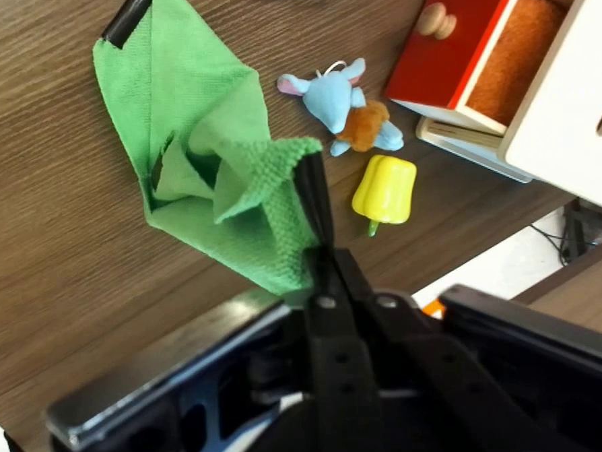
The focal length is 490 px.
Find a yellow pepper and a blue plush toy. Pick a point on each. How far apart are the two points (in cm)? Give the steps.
Yellow pepper: at (383, 195), depth ≈ 41.7 cm
Blue plush toy: at (353, 116), depth ≈ 39.1 cm
Offset across the image ≈ 6.8 cm
Depth offset = 41.7 - 39.1 = 2.6 cm
Total distance = √(offset across the image² + depth offset²) = √(6.8² + 2.6²) = 7.3 cm
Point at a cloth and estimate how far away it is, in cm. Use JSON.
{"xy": [180, 89], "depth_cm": 35.3}
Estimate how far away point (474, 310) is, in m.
0.123
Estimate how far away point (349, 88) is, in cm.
38.0
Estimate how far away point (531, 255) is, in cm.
161.2
